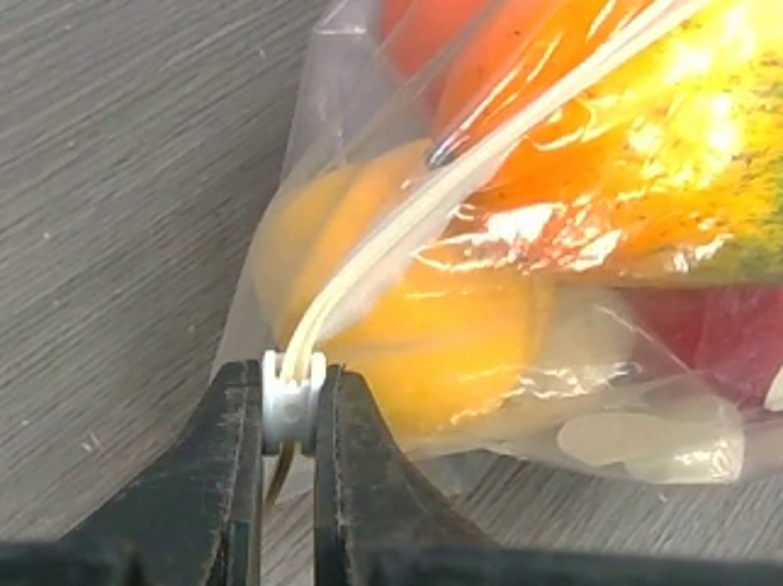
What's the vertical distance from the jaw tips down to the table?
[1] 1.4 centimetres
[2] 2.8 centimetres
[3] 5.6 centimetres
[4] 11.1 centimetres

[4]

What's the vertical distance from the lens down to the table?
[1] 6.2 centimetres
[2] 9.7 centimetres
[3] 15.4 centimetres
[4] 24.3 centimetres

[4]

